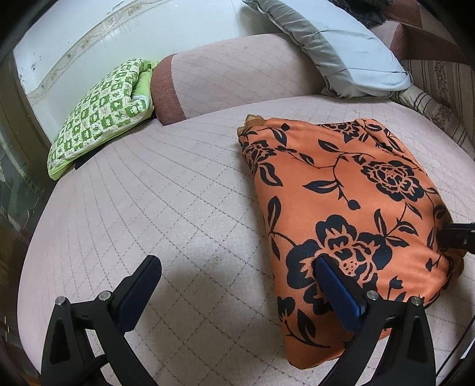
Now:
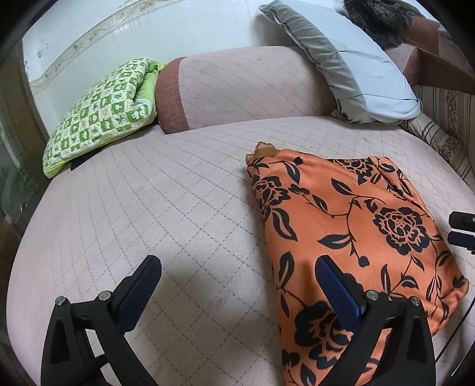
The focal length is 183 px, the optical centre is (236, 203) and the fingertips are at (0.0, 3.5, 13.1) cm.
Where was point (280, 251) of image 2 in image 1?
[267, 197]
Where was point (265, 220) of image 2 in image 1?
[254, 176]
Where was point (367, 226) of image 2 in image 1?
[354, 175]
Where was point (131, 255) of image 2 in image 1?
[135, 229]
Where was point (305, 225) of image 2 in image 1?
[291, 174]
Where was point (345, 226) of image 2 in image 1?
[331, 175]
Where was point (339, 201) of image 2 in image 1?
[326, 157]
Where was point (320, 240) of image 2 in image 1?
[306, 185]
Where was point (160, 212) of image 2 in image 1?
[161, 188]
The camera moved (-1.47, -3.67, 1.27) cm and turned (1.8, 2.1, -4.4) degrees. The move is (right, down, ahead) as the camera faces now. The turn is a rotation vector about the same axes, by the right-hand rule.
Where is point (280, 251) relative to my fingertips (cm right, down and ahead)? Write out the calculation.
In image 1: (267, 197)
Lens distortion: small
With the camera's turn undone = (267, 197) rotated by (-1.8, -2.1, 4.4) degrees = (260, 205)
Shift in y = 205 - 251 = -46 px
Pixels from centre = 205 - 203 = 2 px
Depth = (focal length · move down - pixels from centre · move ahead) / shift = (183 · (-3.67) - 2 · 1.27) / (-46) = (-671.61 - 2.54) / (-46) = -674.15 / (-46) = 14.7 cm
Right of the camera ≈ 3.6 cm
Down from the camera ≈ 4.1 cm
Offset = (right, down, depth) - fingertips = (3.6, 4.1, 14.7) - (0.0, 3.5, 13.1) = (3.6, 0.6, 1.6) cm
Between the fingers? maybe
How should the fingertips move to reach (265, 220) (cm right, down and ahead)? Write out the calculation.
In image 1: (254, 176)
Lens distortion: small
With the camera's turn undone = (254, 176) rotated by (-1.8, -2.1, 4.4) degrees = (249, 183)
Shift in y = 183 - 220 = -37 px
Pixels from centre = 183 - 203 = -20 px
Depth = (focal length · move down - pixels from centre · move ahead) / shift = (183 · (-3.67) - (-20) · 1.27) / (-37) = (-671.61 - (-25.4)) / (-37) = -646.21 / (-37) = 17.5 cm
Right of the camera = (x - centre x) · depth / focal length = (265 - 236) · 17.5 / 183 = 2.8 cm
Down from the camera = (y - centre y) · depth / focal length = (220 - 203) · 17.5 / 183 = 1.6 cm
Offset = (right, down, depth) - fingertips = (2.8, 1.6, 17.5) - (0.0, 3.5, 13.1) = (2.8, -1.9, 4.4) cm
Between the fingers? no
